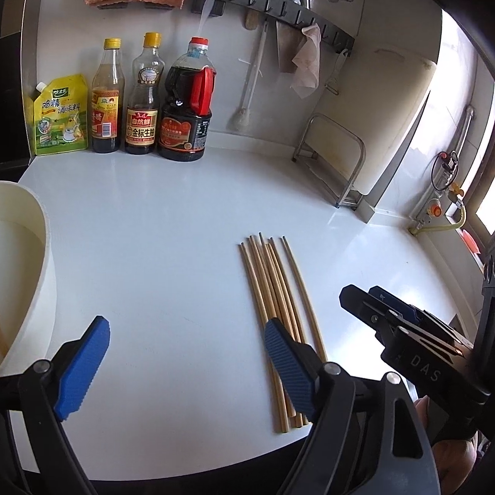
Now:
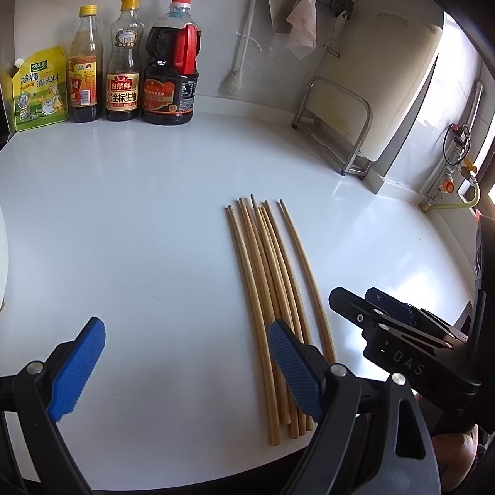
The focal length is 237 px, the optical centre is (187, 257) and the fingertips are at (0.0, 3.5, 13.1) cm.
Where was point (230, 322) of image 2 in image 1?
[242, 339]
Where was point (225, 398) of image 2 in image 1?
[234, 399]
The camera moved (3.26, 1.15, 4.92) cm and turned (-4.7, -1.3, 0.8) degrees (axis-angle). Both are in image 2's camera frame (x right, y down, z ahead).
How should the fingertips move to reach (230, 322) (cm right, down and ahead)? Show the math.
Match in image 1: (242, 339)
Lens distortion: too large to triangulate
Estimated depth ≈ 18.2 cm
Right of the camera ≈ 3.5 cm
Down from the camera ≈ 5.2 cm
Offset = (right, down, depth) − fingertips = (3.5, 5.2, 18.2) − (0.0, 3.5, 13.1) = (3.5, 1.7, 5.1) cm
Would the fingertips close on that exact spot? no
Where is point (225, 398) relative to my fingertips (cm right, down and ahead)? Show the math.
Match in image 1: (234, 399)
Lens distortion: too large to triangulate
Estimated depth ≈ 14.5 cm
Right of the camera ≈ 2.7 cm
Down from the camera ≈ 10.0 cm
Offset = (right, down, depth) − fingertips = (2.7, 10.0, 14.5) − (0.0, 3.5, 13.1) = (2.7, 6.5, 1.4) cm
Would the fingertips close on that exact spot? no
